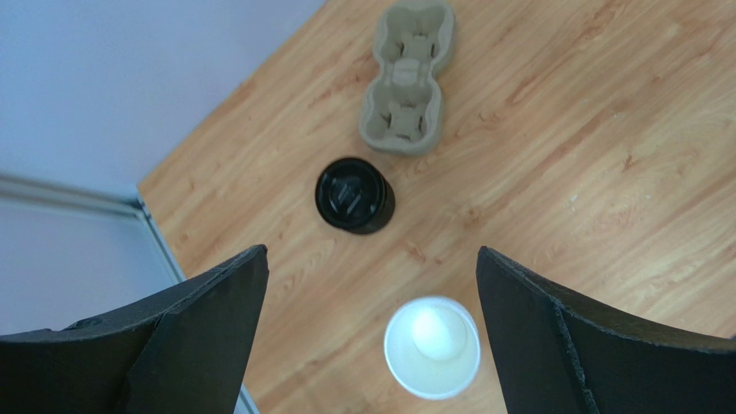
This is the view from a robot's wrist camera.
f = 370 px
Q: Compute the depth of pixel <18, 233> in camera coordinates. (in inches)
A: Looks like 19.7 inches.
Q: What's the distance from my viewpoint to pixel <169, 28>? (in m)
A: Around 0.501 meters.
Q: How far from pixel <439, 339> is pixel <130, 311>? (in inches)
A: Straight line: 15.3 inches.
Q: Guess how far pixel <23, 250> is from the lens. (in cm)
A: Approximately 48.8 centimeters.
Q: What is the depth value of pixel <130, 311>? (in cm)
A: The camera is 8.3 centimeters from pixel <130, 311>.
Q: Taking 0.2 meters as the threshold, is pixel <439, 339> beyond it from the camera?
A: Yes
